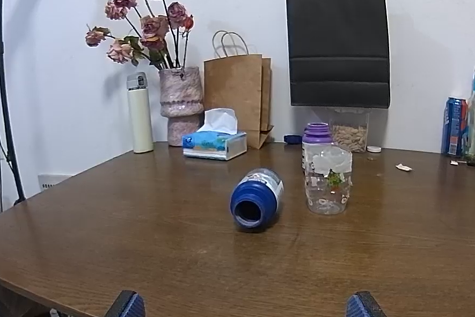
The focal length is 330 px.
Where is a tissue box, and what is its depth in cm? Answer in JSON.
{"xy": [201, 144], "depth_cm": 79.6}
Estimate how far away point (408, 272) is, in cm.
32.6
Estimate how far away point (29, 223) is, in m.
0.488
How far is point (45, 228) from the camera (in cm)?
47.1
